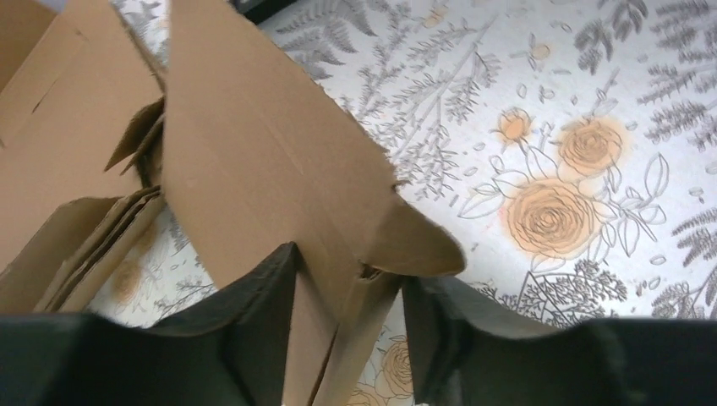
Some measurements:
1. The point at (x=145, y=235) or the point at (x=213, y=52), farther from camera?
(A) the point at (x=213, y=52) (B) the point at (x=145, y=235)
B
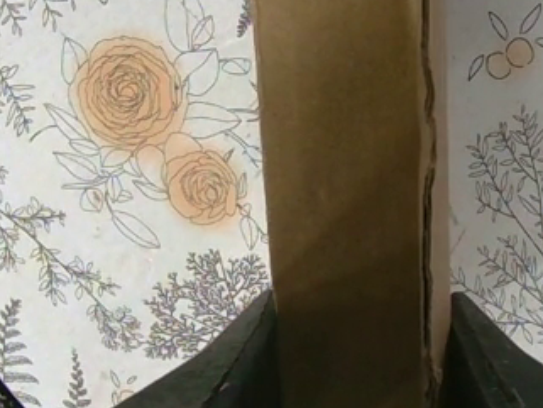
2. The point at (x=224, y=378) or the point at (x=205, y=90), farther from camera?
(A) the point at (x=224, y=378) (B) the point at (x=205, y=90)
B
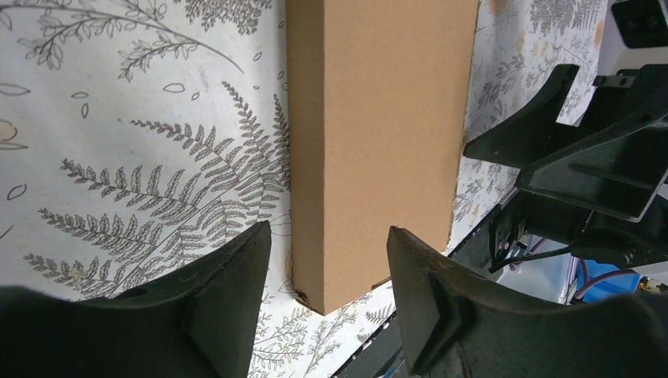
3. The point at (x=379, y=43) or the point at (x=220, y=315), farther from camera?
(A) the point at (x=220, y=315) (B) the point at (x=379, y=43)
B
